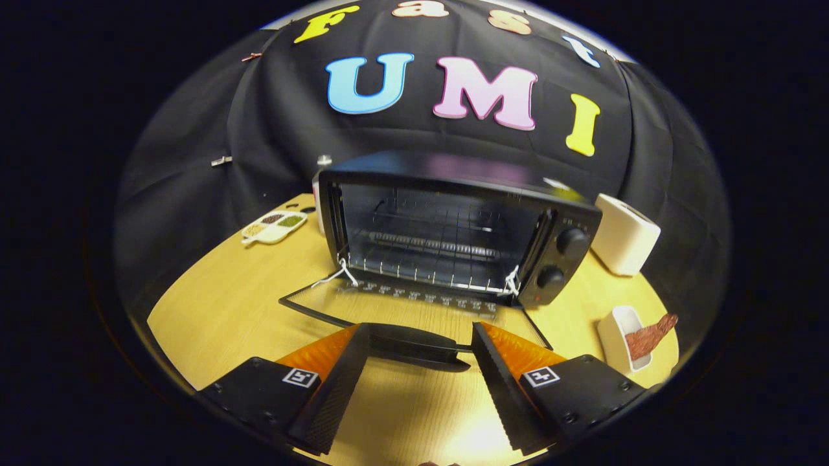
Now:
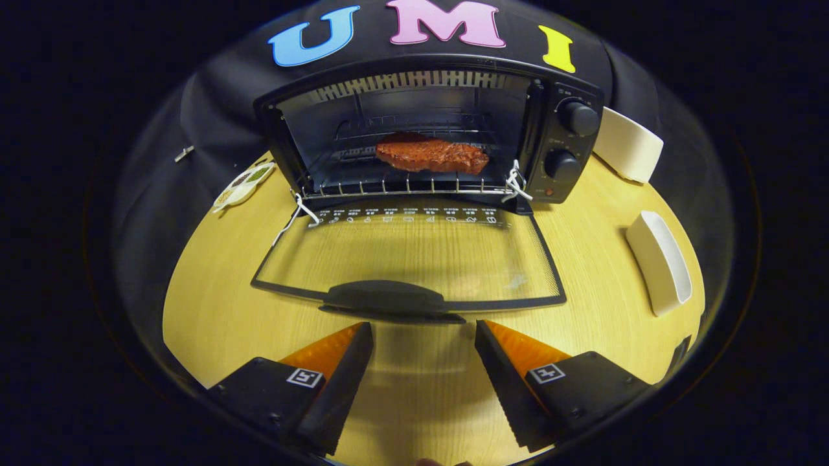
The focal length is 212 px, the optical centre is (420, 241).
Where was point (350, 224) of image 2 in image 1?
[379, 296]
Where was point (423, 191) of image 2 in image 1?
[444, 283]
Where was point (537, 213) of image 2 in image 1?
[527, 310]
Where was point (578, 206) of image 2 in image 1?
[562, 304]
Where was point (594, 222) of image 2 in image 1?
[573, 317]
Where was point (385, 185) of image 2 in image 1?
[413, 276]
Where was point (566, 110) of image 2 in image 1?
[564, 238]
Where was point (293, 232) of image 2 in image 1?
[322, 292]
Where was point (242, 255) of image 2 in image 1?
[267, 295]
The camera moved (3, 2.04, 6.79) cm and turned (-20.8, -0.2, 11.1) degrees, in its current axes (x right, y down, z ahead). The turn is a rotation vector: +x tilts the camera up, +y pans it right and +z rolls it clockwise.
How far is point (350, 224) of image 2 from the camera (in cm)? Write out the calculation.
Match in image 1: (379, 296)
Lens distortion: too large to triangulate
Estimated depth: about 24.7 cm
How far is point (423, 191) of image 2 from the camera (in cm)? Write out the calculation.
Match in image 1: (444, 283)
Lens distortion: too large to triangulate
Estimated depth: about 22.1 cm
